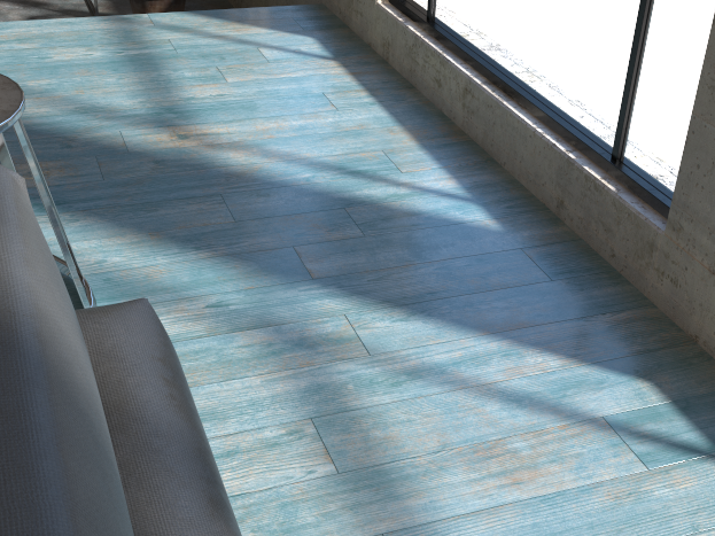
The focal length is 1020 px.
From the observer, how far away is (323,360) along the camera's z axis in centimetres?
204

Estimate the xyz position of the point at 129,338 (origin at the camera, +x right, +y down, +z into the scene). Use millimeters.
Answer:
(-316, 97, 1414)

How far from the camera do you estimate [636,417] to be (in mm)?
1915

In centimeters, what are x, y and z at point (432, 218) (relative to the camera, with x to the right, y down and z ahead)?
(19, -12, 260)

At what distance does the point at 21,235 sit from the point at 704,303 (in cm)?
150

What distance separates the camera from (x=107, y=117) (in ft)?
10.1

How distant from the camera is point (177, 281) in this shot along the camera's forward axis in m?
2.29

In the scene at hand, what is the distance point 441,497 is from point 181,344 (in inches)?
26.0

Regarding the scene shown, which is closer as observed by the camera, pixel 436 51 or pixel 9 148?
pixel 9 148

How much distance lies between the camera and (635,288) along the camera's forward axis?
233cm

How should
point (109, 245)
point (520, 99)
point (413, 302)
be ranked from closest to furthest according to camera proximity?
1. point (413, 302)
2. point (109, 245)
3. point (520, 99)

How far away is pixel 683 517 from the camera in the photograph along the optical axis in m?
1.68

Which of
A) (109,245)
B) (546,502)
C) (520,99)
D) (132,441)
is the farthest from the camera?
(520,99)

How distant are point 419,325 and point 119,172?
1.04m

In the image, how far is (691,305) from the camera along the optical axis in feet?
7.05

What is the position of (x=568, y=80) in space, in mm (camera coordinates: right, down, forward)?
(544, -481, 2638)

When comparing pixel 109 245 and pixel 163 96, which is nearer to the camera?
pixel 109 245

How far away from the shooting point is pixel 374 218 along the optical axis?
259 cm

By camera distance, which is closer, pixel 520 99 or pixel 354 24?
pixel 520 99

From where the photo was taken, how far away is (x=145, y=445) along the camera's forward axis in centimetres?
121

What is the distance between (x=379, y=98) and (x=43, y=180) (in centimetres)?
148

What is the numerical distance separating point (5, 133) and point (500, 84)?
4.66 ft

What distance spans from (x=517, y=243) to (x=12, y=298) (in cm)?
172
